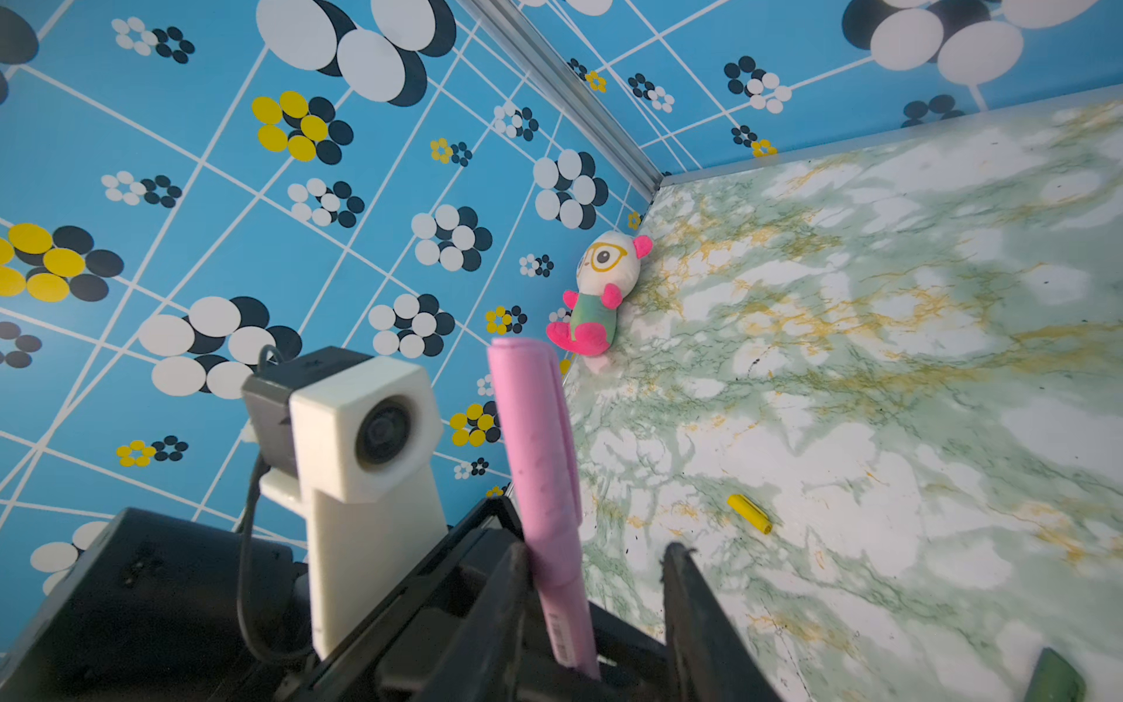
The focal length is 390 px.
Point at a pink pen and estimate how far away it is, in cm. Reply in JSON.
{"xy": [524, 361], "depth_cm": 8.0}
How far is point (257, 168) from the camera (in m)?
0.47
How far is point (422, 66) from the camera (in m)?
0.54
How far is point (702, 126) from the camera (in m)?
0.58
